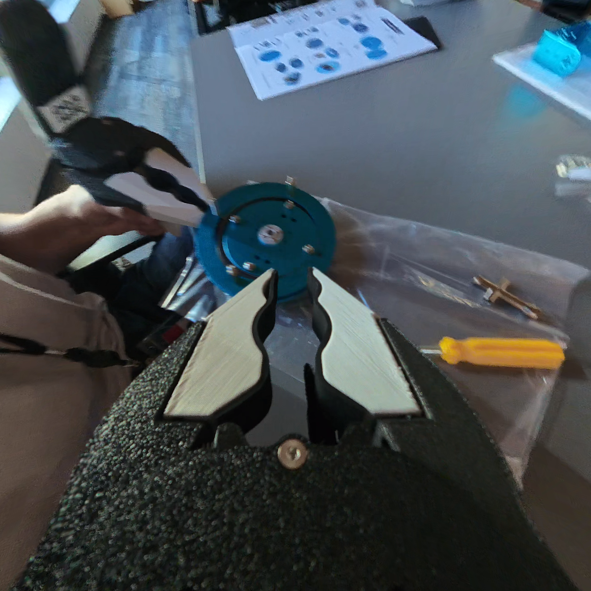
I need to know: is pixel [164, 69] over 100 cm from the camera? yep
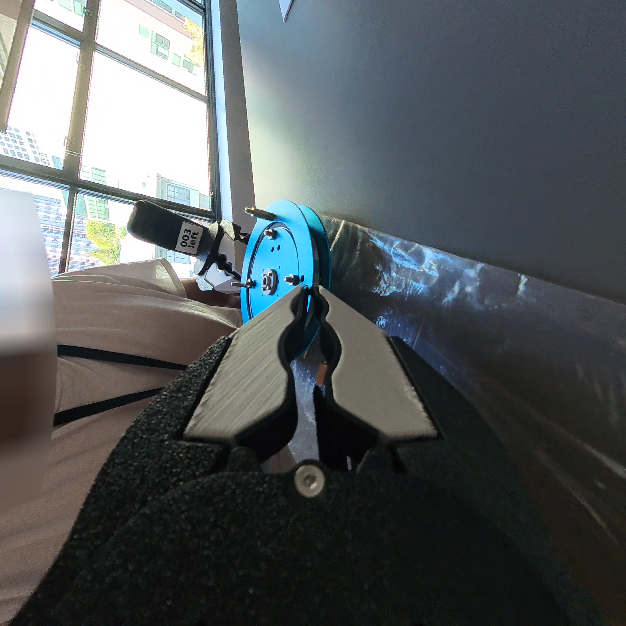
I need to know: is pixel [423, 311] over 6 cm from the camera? yep
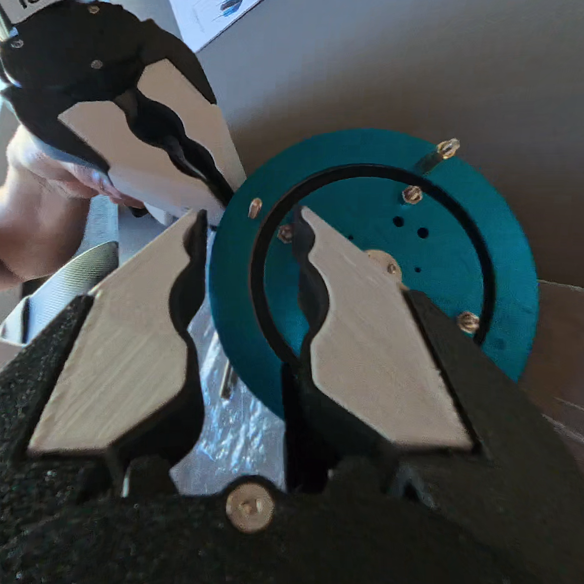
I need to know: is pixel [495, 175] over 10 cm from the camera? yep
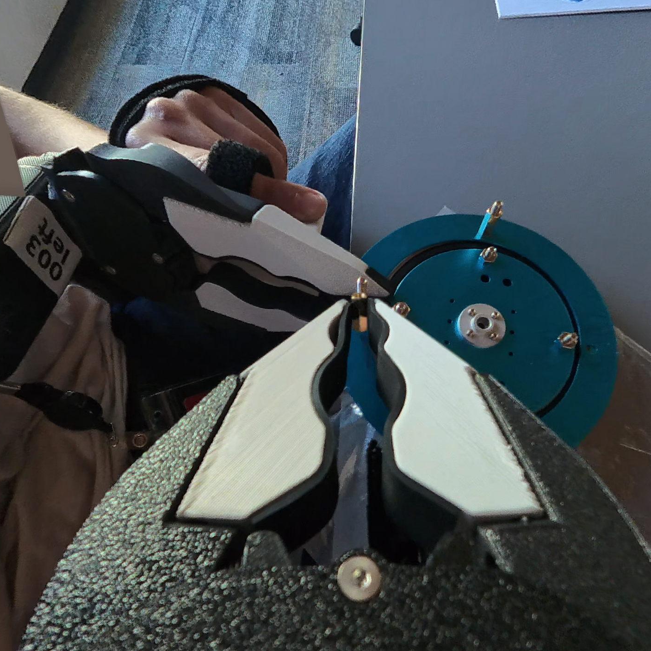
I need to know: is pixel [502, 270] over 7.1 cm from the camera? yep
